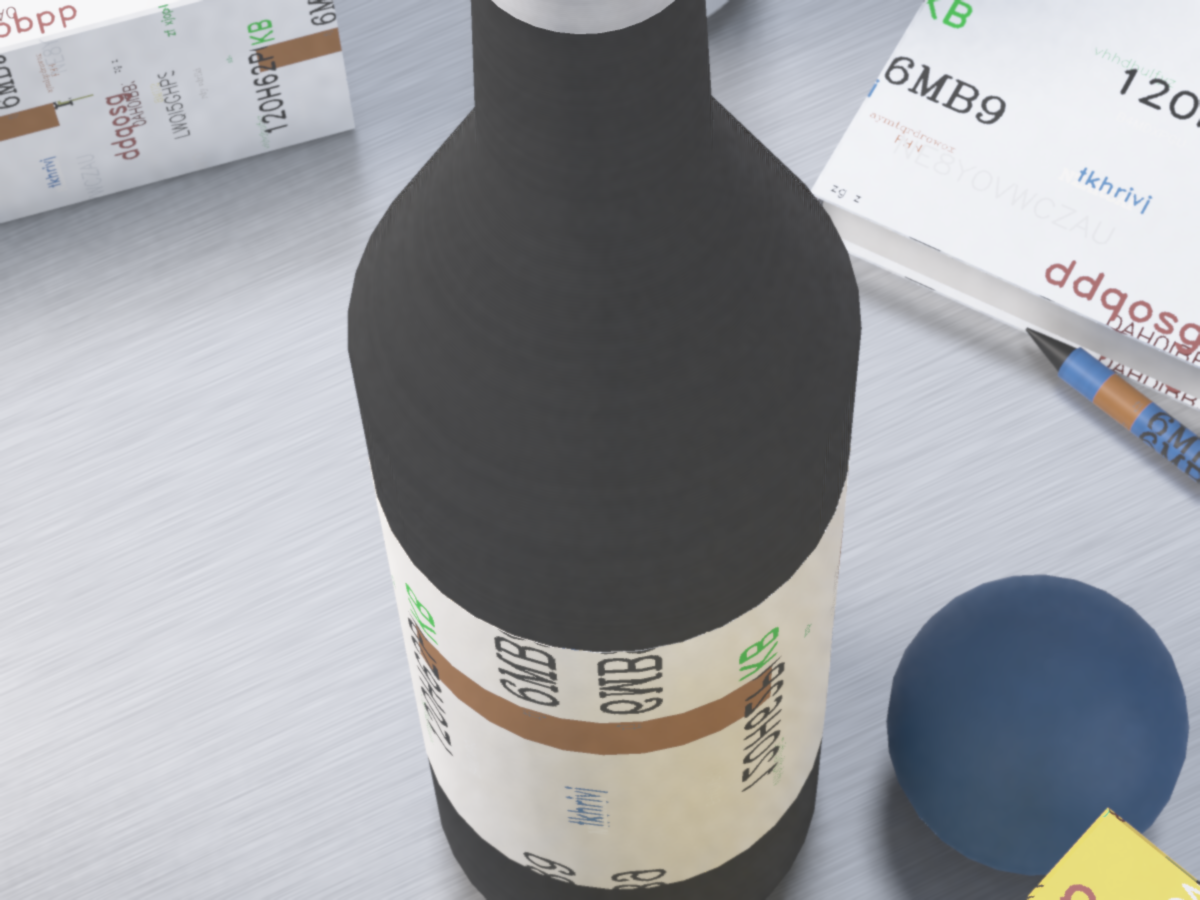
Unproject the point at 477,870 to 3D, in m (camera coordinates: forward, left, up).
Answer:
(0.631, 0.023, -0.080)

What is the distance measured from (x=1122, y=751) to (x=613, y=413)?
18.4 cm

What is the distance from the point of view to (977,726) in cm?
60.1

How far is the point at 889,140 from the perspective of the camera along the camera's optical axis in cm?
69.7

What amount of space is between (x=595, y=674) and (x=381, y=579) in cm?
16.9

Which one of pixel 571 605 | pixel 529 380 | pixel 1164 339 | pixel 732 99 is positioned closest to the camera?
pixel 529 380

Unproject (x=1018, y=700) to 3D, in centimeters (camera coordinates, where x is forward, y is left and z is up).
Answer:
(59.9, -7.6, -4.5)

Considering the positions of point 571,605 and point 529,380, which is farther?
point 571,605

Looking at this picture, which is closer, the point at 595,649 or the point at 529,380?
the point at 529,380

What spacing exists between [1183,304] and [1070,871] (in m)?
0.23

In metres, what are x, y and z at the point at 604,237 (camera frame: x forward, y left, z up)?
(0.434, -0.001, 0.028)

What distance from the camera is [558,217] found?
1.415 ft

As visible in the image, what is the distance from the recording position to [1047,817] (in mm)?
602

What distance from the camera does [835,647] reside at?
0.67m

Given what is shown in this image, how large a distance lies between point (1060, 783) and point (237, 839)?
0.537ft

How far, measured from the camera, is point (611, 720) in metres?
0.53

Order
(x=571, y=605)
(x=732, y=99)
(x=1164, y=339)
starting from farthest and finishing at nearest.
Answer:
(x=732, y=99) > (x=1164, y=339) > (x=571, y=605)

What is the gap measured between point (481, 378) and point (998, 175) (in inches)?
10.26

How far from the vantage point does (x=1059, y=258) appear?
683 mm

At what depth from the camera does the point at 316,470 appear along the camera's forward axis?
68.5 centimetres

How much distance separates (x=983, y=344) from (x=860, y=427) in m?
0.03

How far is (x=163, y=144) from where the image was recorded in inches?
27.75

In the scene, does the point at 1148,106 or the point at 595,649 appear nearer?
the point at 595,649
